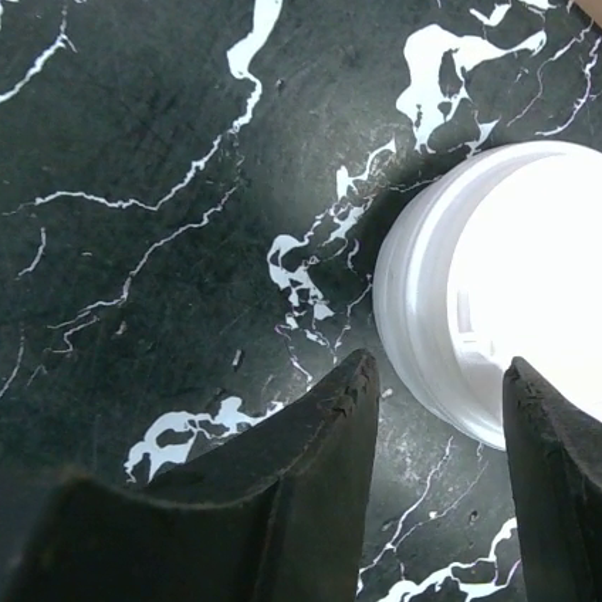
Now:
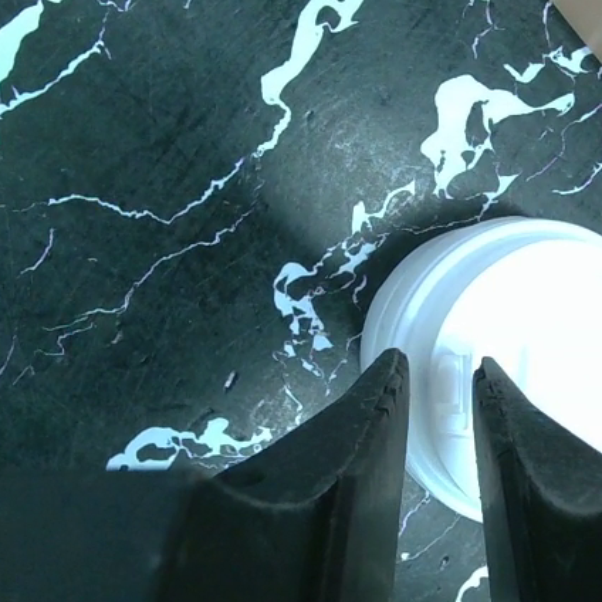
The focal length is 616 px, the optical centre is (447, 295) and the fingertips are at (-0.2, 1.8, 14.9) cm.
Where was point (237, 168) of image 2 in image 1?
[216, 146]
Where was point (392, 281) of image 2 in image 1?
[392, 237]
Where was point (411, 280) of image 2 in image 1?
[408, 233]
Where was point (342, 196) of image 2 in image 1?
[324, 162]
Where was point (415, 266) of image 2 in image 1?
[410, 219]
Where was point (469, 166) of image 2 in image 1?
[447, 118]
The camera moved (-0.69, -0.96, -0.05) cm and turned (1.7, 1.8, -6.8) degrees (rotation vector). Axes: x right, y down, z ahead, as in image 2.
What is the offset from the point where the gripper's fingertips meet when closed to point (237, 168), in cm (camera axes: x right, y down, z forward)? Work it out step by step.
In image 1: (216, 146)
Lens distortion: small
Without the rotation = (216, 146) rotated by (-1.7, -1.8, 6.8) degrees = (214, 136)
Shift in y = 136 - 168 = -32 px
Pixels from centre = 136 - 295 = -159 px
Depth = (focal length * move down - pixels from centre * move ahead) / shift = (616 * (-0.96) - (-159) * (-0.05)) / (-32) = (-591.36 - 7.95) / (-32) = -599.31 / (-32) = 18.7 cm
Right of the camera = (x - centre x) * depth / focal length = (237 - 447) * 18.7 / 616 = -6.4 cm
Down from the camera = (y - centre y) * depth / focal length = (168 - 295) * 18.7 / 616 = -3.9 cm
Offset = (right, down, depth) - fingertips = (-6.4, -3.9, 18.7) - (-0.2, 1.8, 14.9) = (-6.2, -5.7, 3.8) cm
If I closed now, would that point be between the fingertips? no
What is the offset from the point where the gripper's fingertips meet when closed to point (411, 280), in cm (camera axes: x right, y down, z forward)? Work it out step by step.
In image 1: (408, 233)
Lens distortion: small
Without the rotation = (408, 233) rotated by (-1.7, -1.8, 6.8) degrees = (395, 246)
Shift in y = 246 - 280 = -34 px
Pixels from centre = 246 - 295 = -49 px
Depth = (focal length * move down - pixels from centre * move ahead) / shift = (616 * (-0.96) - (-49) * (-0.05)) / (-34) = (-591.36 - 2.45) / (-34) = -593.81 / (-34) = 17.5 cm
Right of the camera = (x - centre x) * depth / focal length = (411 - 447) * 17.5 / 616 = -1.0 cm
Down from the camera = (y - centre y) * depth / focal length = (280 - 295) * 17.5 / 616 = -0.4 cm
Offset = (right, down, depth) - fingertips = (-1.0, -0.4, 17.5) - (-0.2, 1.8, 14.9) = (-0.8, -2.2, 2.6) cm
If I closed now, would that point be between the fingertips? no
